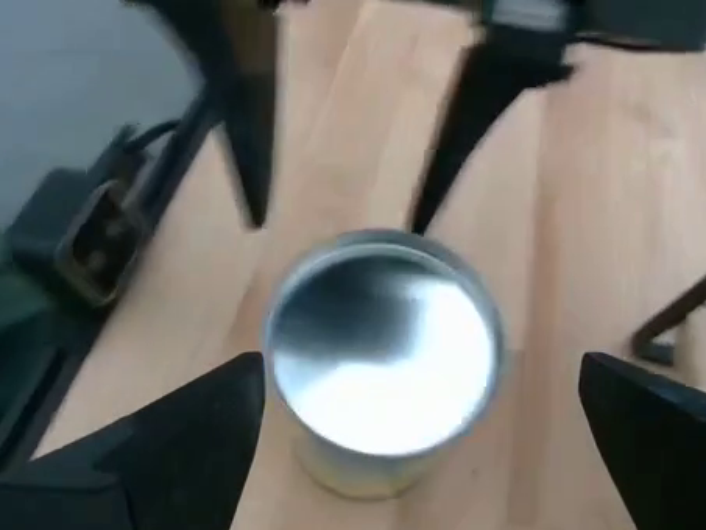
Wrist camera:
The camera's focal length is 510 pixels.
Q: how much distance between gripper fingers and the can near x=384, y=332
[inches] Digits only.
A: 1.6
